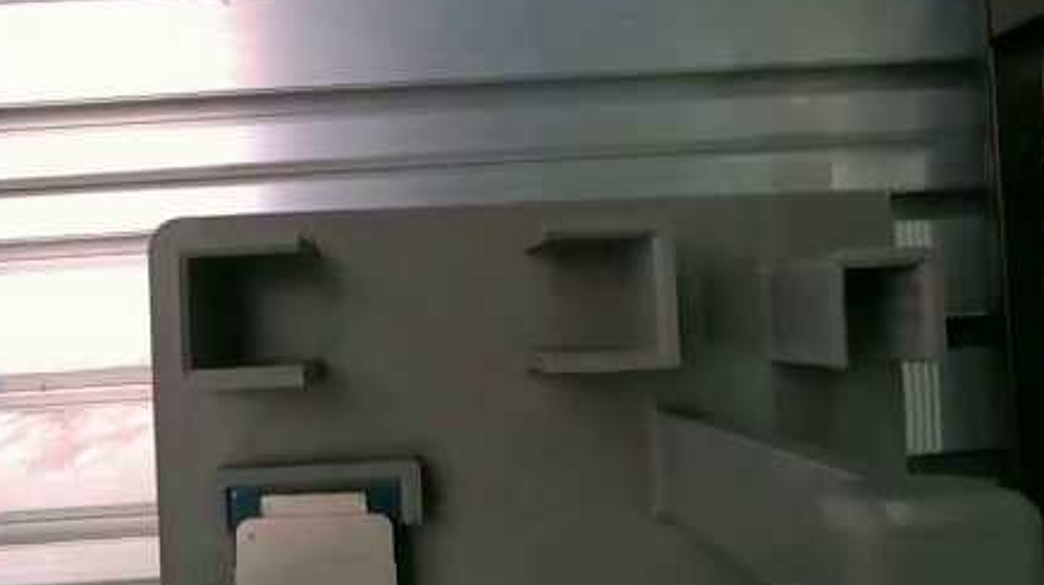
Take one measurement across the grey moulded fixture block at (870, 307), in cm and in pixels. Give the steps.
Physical size ≈ 4.4 cm
Edge pixels: (770, 313), (944, 304)
Size in the image = sqrt((944 - 770)^2 + (313 - 304)^2) = 174 px
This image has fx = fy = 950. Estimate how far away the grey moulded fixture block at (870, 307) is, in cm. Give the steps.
Depth = focal length * physical size / size in the image = 950 * 4.4 / 174 = 24.0 cm
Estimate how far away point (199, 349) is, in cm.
23.9
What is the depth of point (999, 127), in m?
0.268
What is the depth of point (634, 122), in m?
0.283
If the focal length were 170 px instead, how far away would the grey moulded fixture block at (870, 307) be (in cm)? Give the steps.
Depth = focal length * physical size / size in the image = 170 * 4.4 / 174 = 4.3 cm
